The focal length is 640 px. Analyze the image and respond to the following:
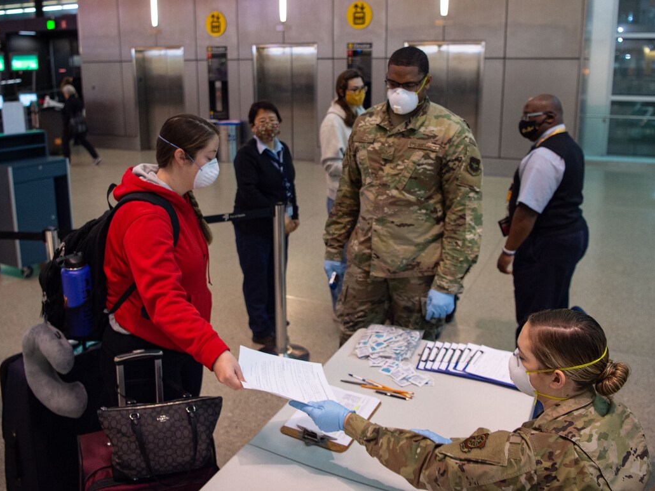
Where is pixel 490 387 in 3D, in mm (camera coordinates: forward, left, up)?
(2124, -537, -467)

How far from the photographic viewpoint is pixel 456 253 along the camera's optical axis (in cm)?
258

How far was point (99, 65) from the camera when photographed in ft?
46.5

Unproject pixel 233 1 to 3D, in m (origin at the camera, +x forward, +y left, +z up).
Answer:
(12.32, 1.79, 4.66)

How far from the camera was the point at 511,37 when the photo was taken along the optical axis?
10.2 m

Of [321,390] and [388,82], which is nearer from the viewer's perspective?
[321,390]

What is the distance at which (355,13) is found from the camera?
1129cm

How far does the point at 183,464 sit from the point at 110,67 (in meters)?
13.8

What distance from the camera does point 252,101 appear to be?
1229 cm

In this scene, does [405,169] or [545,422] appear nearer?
[545,422]

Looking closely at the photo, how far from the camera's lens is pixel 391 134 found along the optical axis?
2633 mm

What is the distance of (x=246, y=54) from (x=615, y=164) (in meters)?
7.11

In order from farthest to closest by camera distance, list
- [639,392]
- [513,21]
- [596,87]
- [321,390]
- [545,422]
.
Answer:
1. [596,87]
2. [513,21]
3. [639,392]
4. [321,390]
5. [545,422]

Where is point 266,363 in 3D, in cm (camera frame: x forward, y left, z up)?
(184, 17, -34)

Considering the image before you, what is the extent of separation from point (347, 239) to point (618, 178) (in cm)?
853

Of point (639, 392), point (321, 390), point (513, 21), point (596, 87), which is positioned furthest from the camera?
point (596, 87)

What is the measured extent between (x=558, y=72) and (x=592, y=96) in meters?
2.49

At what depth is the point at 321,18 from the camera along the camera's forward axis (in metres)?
11.6

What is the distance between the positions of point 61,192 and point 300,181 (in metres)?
4.65

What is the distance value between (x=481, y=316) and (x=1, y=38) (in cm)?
1859

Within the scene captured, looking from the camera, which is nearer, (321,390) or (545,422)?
(545,422)

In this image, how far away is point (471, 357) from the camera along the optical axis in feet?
7.51

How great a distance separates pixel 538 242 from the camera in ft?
10.8
